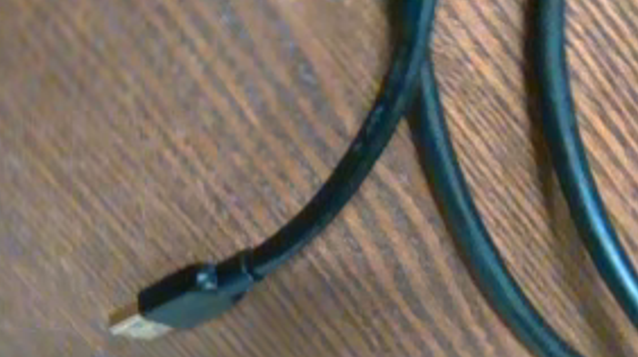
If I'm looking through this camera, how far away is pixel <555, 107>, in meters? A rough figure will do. 0.13
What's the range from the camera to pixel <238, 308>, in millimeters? 169
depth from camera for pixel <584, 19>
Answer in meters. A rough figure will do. 0.13
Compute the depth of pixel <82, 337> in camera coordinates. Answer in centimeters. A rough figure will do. 19
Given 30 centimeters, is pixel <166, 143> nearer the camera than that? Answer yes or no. Yes
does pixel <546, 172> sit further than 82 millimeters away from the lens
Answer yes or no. Yes
